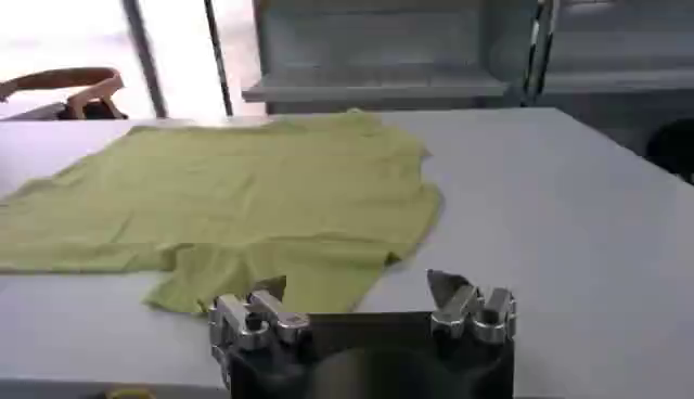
The distance from the camera to the surface at (355, 65) is 1512mm.
Measured in 3D, the distance from the surface at (282, 93) to the surface at (355, 65) is 439mm.
In the real scene, the surface at (398, 257) and the surface at (566, 252) are separated by 144mm, point to point.
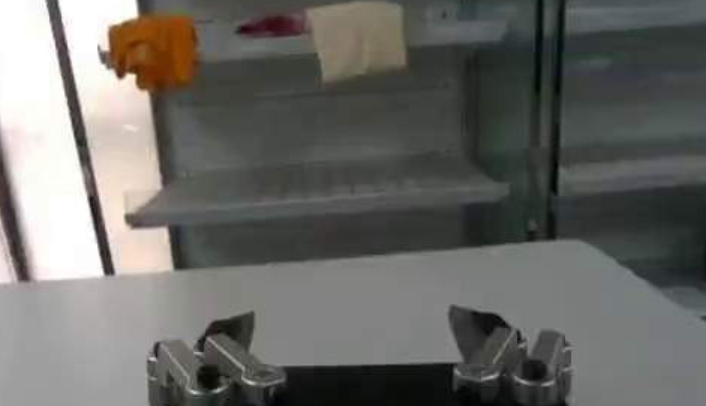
The distance from the camera to the surface at (240, 44) is 1087mm.
Measured in 3D, the distance from the surface at (279, 105) to the surface at (240, 44) is 370mm.
In the real scene, the surface at (114, 15) and the surface at (487, 165) are separated by 1253mm, point to point.
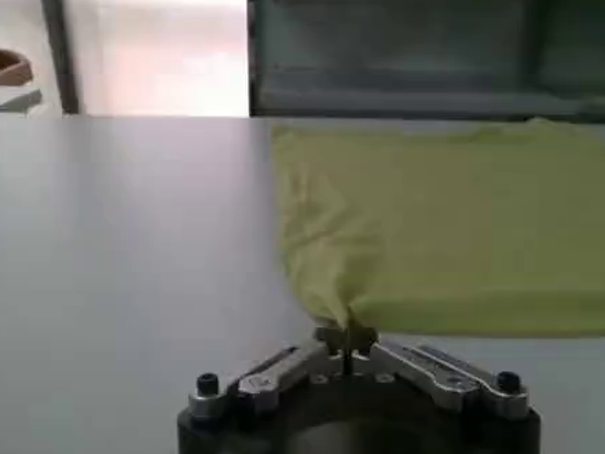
The distance from the camera to the surface at (481, 54) is 1503mm.
Measured in 3D, the distance from the surface at (545, 290) to the surface at (332, 281) is 126mm.
In the real scene, the surface at (481, 54) and the surface at (417, 260) are separated by 1451mm, point to point.
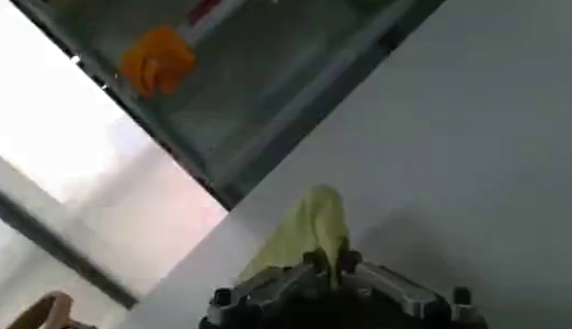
The distance from the camera to the surface at (151, 262) is 1697mm.
Measured in 3D, the distance from the surface at (526, 183) to the surface at (198, 152) is 1308mm.
In the real scene, the surface at (151, 262) and the surface at (78, 207) are separated by 392mm, point to point.
